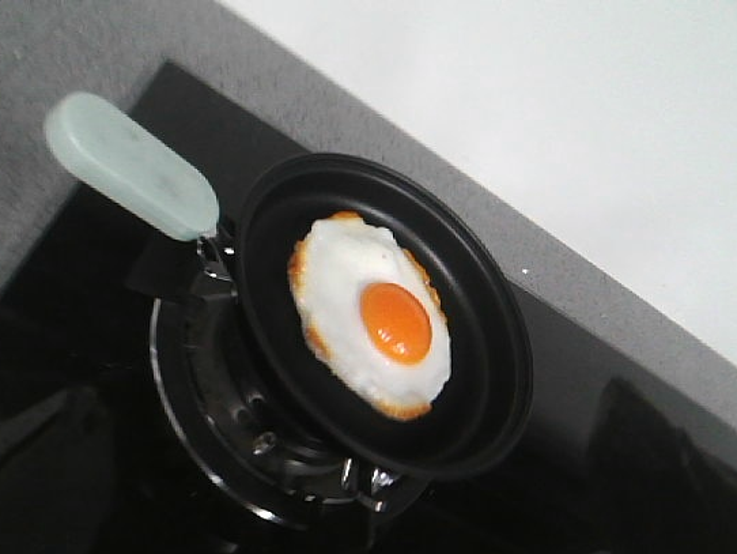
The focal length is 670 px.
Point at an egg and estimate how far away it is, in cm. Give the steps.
Position in the image: (373, 319)
Edges: (304, 239), (440, 391)
Size in pixels = √((440 - 304)² + (391 - 239)²) = 204 px
Actual size ≈ 9.6 cm
Depth = focal length × actual size / size in pixels = 670 × 9.6 / 204 = 31.5 cm
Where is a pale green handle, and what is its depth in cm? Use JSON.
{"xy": [94, 139], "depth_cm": 21.3}
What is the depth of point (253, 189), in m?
0.286
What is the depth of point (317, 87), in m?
0.510
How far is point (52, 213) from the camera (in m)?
0.324
